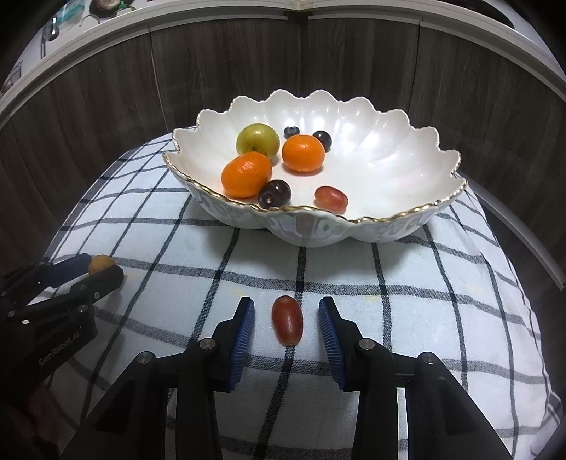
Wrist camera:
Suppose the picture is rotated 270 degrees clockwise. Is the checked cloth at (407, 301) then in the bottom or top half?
top
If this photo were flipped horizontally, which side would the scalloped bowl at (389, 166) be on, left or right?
left
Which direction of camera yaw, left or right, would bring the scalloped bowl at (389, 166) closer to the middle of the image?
right
